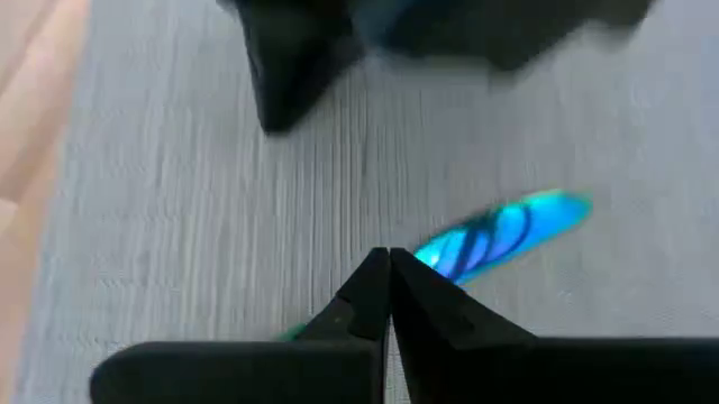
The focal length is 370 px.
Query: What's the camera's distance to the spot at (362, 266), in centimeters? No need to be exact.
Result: 9 centimeters
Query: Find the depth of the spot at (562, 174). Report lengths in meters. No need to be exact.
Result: 0.14 meters
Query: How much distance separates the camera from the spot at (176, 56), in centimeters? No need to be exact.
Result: 18 centimeters
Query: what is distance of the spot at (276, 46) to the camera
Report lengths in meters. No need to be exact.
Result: 0.14 meters
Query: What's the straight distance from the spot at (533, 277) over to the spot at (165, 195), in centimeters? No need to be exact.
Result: 16 centimeters
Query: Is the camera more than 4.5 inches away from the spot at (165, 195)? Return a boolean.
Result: true
